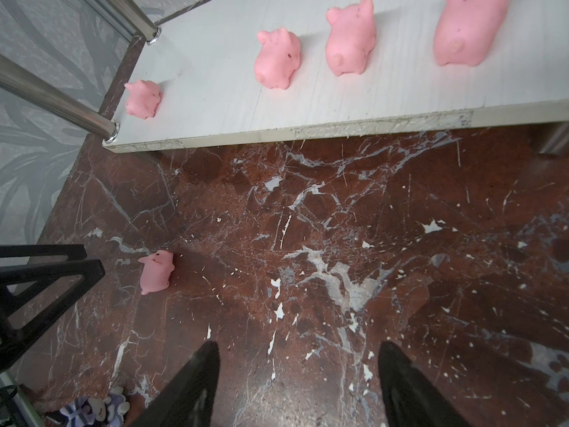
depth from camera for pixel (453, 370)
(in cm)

14.7 centimeters

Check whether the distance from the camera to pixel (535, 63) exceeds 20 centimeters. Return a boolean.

false

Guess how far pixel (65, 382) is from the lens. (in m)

0.334 meters

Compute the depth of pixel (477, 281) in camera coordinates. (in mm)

154 millimeters

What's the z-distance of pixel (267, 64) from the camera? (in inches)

7.3 inches

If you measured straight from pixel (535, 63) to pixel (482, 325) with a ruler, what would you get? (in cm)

14.2 centimeters

